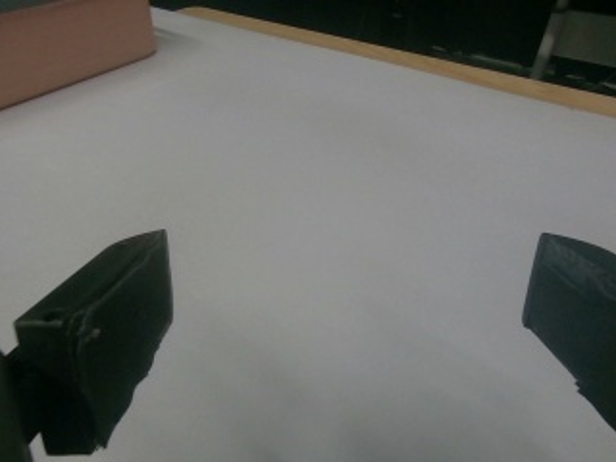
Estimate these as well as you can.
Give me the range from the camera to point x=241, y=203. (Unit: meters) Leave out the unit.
0.268
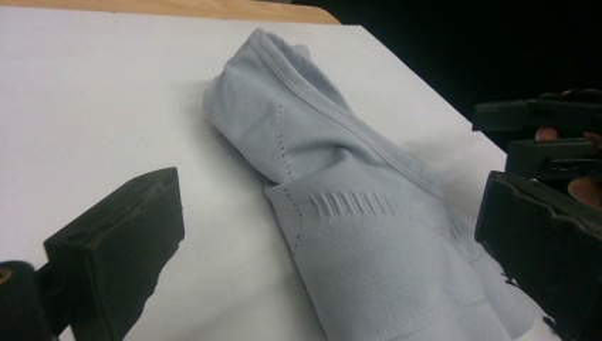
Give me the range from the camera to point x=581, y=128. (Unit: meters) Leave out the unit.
0.224
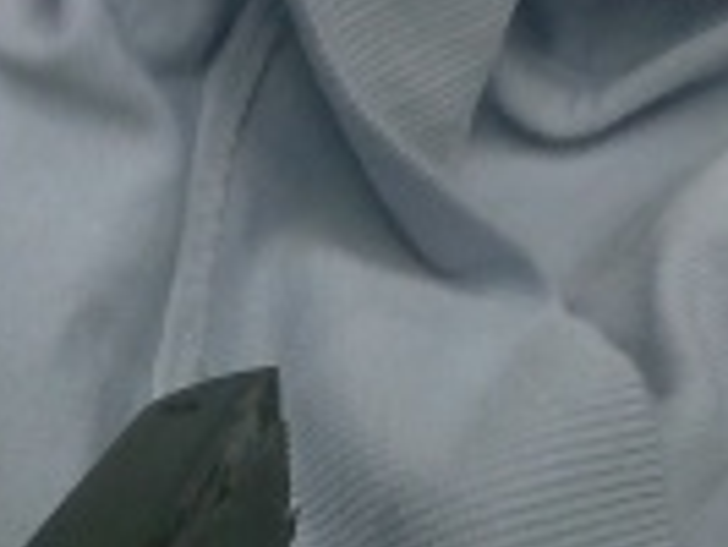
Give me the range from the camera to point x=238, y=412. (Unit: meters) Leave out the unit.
0.095
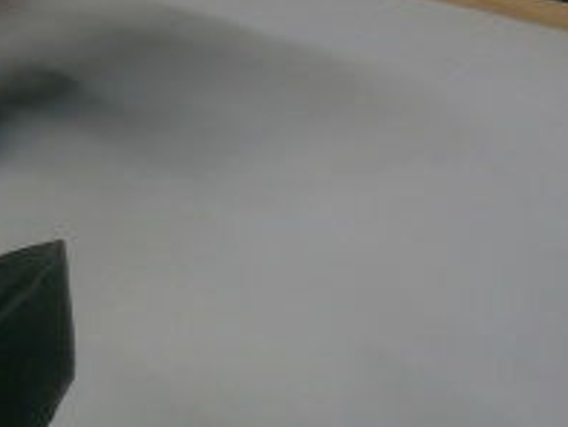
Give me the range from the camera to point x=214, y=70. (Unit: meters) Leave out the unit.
0.360
